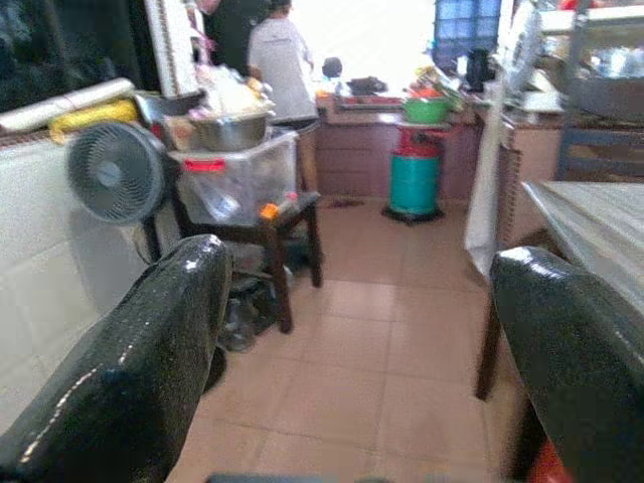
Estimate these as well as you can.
So how far away from us is the point at (56, 171) in this picture (cm)?

approximately 101.1 cm

Figure out the depth difference between the point at (586, 244) and the closer point at (562, 294)
Report lengths in cm.

approximately 37.0 cm

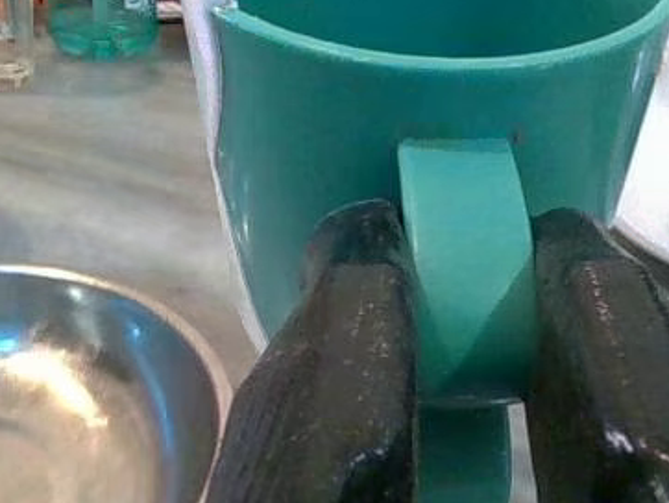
So how far away from us is the point at (74, 4) in this picture (cm)?

approximately 48.0 cm

Figure out the depth difference between the point at (145, 452) and the closer point at (477, 405)
Report lengths in cm.

approximately 12.6 cm

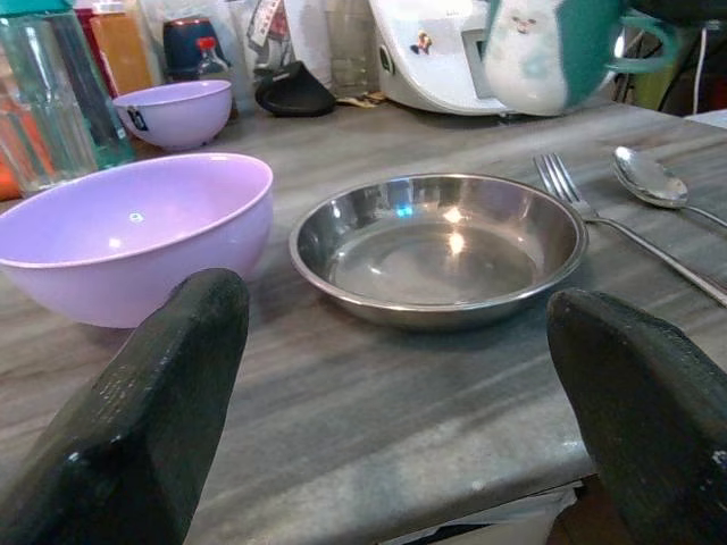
So how far away from us is the plate seen at (437, 244) in this picture (cm)?

approximately 28.0 cm

Figure out the depth difference between the point at (42, 345) and the closer point at (331, 290)
Report lengths in cm.

approximately 3.4 cm

